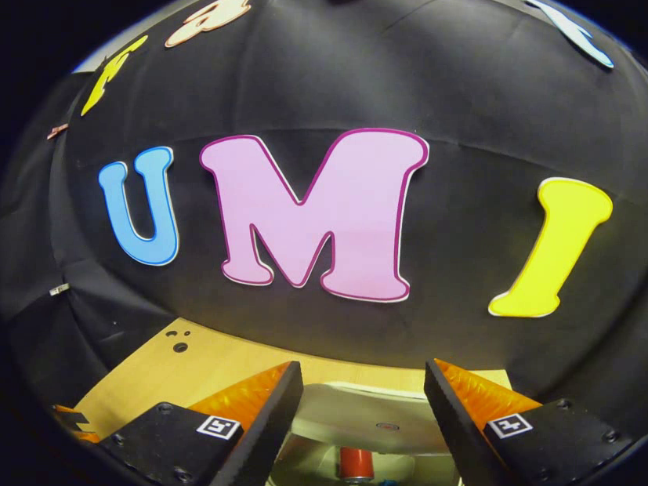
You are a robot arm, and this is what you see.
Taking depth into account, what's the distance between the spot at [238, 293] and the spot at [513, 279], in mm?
527 millimeters
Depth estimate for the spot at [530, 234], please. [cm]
28.1 centimeters
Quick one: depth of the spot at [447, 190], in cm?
29.6 centimeters
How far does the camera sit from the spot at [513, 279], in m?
0.320 meters
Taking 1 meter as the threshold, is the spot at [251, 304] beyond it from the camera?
no
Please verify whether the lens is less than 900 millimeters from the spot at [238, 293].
yes
